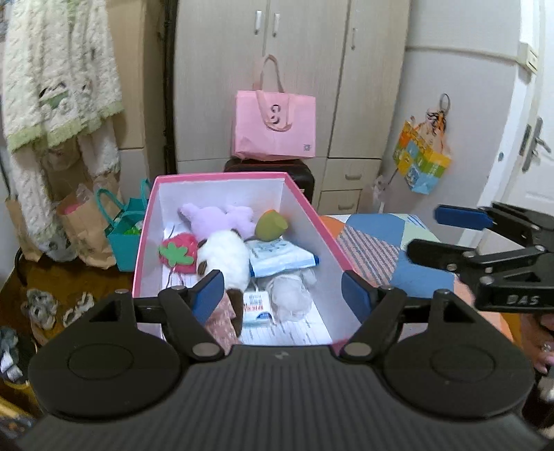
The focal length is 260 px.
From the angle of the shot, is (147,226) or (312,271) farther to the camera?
(312,271)

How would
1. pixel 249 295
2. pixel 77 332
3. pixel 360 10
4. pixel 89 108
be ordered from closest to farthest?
pixel 77 332 → pixel 249 295 → pixel 89 108 → pixel 360 10

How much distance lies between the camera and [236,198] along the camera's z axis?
1.331 feet

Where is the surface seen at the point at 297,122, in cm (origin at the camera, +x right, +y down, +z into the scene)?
(7.0, -35.8, 97.0)

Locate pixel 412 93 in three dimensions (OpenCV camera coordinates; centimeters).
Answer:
(65.3, -59.0, 104.5)

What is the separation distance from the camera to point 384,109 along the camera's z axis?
3.795 ft

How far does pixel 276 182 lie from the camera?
16.05 inches

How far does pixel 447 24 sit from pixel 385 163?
33.03 inches

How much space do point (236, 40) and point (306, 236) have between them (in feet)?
2.871

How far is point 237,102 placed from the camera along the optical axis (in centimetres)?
91.3

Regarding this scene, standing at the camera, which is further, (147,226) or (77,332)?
(147,226)

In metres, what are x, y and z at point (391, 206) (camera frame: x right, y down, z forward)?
(0.599, -0.043, 1.299)

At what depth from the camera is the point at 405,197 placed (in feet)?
3.838

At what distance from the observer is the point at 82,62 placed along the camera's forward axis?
1.966ft

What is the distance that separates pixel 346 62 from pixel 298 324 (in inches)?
42.93

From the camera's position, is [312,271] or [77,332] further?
[312,271]

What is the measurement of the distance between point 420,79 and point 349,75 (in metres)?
0.356

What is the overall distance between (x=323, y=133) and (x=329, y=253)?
979 mm

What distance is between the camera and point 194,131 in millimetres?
990

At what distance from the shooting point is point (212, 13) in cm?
73.7

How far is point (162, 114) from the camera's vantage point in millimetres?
1157

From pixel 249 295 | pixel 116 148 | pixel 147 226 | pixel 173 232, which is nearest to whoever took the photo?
pixel 147 226

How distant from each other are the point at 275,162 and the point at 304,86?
1.161 ft
